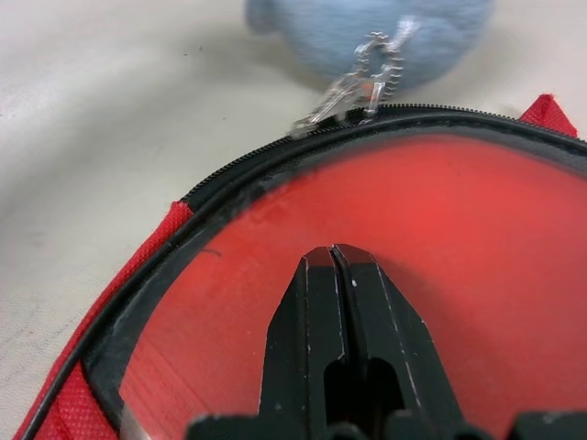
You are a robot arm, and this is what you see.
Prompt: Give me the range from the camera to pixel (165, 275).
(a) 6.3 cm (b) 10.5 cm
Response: b

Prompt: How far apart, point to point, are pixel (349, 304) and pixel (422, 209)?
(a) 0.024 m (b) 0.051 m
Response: b

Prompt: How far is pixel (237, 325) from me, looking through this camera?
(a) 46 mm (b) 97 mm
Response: b

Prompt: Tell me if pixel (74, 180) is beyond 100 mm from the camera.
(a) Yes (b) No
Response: a

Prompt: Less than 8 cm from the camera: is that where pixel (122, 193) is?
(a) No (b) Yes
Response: a

